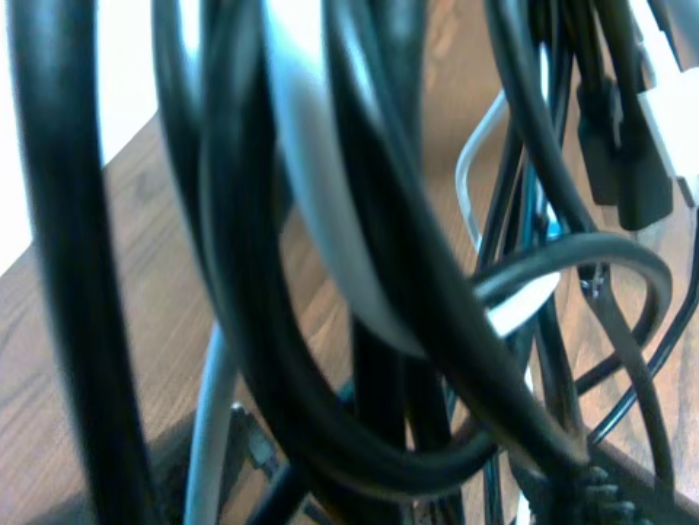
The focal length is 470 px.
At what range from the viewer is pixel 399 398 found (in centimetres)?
7.7

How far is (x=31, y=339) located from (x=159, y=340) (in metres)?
0.12

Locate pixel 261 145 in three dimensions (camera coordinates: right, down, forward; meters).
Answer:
(-0.012, -0.016, 0.064)

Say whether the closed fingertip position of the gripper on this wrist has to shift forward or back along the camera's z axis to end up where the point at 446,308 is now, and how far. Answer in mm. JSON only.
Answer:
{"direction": "back", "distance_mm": 29}

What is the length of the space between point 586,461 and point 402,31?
2.65 inches

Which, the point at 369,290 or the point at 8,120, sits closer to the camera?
the point at 369,290

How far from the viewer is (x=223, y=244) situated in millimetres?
66

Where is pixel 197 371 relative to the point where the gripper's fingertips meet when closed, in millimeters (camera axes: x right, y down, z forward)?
(-120, 48, 270)

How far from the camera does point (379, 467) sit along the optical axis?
7.7cm

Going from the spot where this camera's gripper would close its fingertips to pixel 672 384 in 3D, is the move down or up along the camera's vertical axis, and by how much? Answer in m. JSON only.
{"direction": "down", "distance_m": 0.043}

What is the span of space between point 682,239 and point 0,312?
23.16 inches

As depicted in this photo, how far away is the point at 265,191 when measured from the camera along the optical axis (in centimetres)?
6.5

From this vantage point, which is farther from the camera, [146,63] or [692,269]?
[146,63]

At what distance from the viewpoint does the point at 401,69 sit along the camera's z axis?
6.2 centimetres

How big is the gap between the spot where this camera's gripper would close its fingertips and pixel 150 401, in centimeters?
31.1

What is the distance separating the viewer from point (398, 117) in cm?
6.0

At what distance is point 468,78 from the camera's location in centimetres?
54.3

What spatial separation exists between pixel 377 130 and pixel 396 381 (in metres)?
0.04

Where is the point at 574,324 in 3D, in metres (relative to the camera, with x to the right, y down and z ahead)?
(0.159, 0.044, 0.323)

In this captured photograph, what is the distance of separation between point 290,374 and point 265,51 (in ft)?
0.14

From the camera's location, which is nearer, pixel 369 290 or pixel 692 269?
pixel 369 290

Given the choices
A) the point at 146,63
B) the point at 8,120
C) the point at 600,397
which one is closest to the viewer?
the point at 600,397

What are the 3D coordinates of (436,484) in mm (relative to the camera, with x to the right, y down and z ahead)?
(15, 39, 83)

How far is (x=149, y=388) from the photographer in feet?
1.20

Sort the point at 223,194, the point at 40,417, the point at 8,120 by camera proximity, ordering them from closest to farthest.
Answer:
1. the point at 223,194
2. the point at 40,417
3. the point at 8,120

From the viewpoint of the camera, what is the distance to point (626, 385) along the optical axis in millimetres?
289

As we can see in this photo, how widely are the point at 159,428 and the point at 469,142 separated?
14.63 inches
